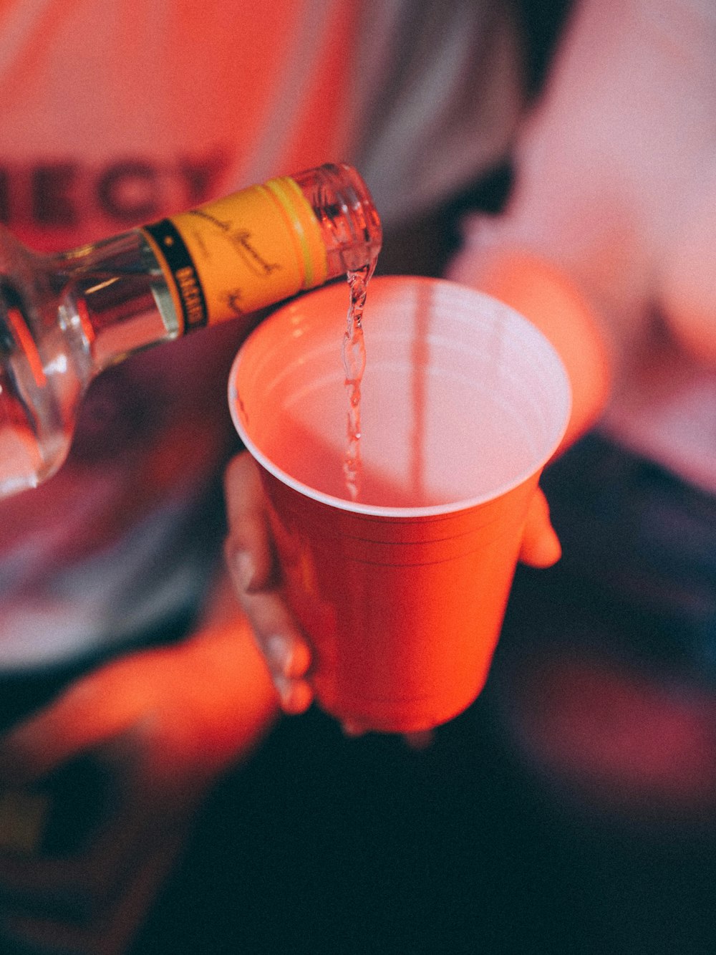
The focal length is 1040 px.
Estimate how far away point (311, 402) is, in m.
0.342
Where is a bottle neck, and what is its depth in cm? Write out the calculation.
Position in the image: (217, 263)
Endpoints: (65, 317), (374, 208)
Size in the image = sqrt((374 - 65)^2 + (317 - 208)^2) = 328 px
Real size: about 8.0 cm
Depth = focal length * real size / size in the image = 1040 * 8.0 / 328 = 25.4 cm
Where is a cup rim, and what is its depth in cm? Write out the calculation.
Position in the image: (380, 507)
Endpoints: (240, 433), (569, 410)
Size in the image = sqrt((569 - 240)^2 + (433 - 410)^2) = 330 px
Real size: about 8.1 cm
Depth = focal length * real size / size in the image = 1040 * 8.1 / 330 = 25.5 cm
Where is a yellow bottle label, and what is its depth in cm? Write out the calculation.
Position in the image: (240, 253)
Endpoints: (165, 278), (318, 226)
Size in the image = sqrt((318 - 165)^2 + (278 - 226)^2) = 162 px
Real size: about 3.9 cm
Depth = focal length * real size / size in the image = 1040 * 3.9 / 162 = 25.0 cm
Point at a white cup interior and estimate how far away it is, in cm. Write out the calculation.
Position in the image: (412, 397)
Endpoints: (229, 392), (567, 403)
Size in the image = sqrt((567 - 229)^2 + (403 - 392)^2) = 338 px
Real size: about 10.9 cm
Depth = focal length * real size / size in the image = 1040 * 10.9 / 338 = 33.5 cm
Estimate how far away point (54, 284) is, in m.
0.284
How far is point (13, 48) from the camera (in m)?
0.338
